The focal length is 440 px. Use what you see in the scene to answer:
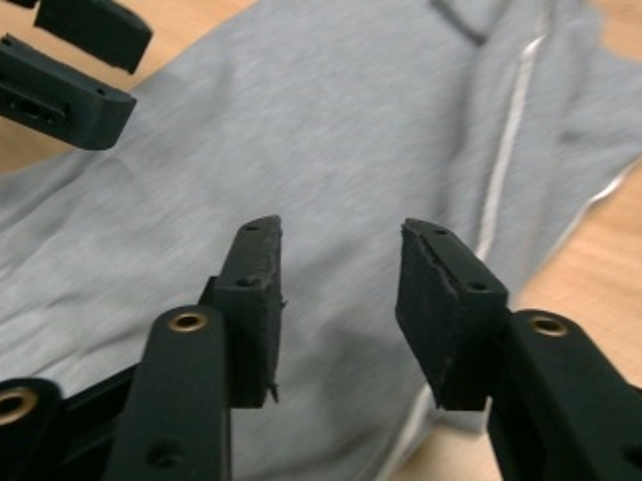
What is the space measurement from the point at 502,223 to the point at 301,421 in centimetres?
11.3

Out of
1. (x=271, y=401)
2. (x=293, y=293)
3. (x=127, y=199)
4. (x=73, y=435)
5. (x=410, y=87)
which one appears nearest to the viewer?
(x=73, y=435)

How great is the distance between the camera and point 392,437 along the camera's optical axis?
0.451ft

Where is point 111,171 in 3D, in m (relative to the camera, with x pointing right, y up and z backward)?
(-0.095, 0.031, -0.193)

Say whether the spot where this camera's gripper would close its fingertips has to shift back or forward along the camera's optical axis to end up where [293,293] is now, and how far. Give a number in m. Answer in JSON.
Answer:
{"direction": "forward", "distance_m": 0.053}

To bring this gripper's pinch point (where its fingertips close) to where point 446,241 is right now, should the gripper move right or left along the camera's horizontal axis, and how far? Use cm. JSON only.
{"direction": "right", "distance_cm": 2.0}

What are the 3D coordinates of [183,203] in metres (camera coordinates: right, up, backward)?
(-0.060, 0.016, -0.188)

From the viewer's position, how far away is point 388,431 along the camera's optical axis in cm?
13.8

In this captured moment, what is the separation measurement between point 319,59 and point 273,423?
0.187 metres

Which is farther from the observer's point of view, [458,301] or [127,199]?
[127,199]

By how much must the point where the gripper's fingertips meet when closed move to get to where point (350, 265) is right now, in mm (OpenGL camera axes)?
(6, -4, -62)

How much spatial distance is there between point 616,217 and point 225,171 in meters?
0.174

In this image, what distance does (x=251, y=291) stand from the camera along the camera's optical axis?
0.244ft

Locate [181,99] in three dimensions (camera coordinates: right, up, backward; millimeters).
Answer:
(-70, 71, -217)

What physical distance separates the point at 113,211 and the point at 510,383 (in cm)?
17.1

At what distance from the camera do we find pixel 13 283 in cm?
16.6

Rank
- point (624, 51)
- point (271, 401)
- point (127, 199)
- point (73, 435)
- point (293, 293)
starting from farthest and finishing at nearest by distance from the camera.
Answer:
1. point (624, 51)
2. point (127, 199)
3. point (293, 293)
4. point (271, 401)
5. point (73, 435)

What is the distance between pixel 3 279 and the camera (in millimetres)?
166

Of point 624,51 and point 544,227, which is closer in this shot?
point 544,227

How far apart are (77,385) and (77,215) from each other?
0.248 feet

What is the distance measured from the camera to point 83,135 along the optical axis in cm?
13.9

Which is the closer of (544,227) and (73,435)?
(73,435)

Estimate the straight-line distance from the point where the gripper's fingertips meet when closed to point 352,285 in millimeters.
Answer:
58

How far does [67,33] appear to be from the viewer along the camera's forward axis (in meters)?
0.171

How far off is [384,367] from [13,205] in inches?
6.68

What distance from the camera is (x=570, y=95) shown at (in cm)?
23.4

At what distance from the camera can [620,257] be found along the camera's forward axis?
0.599 ft
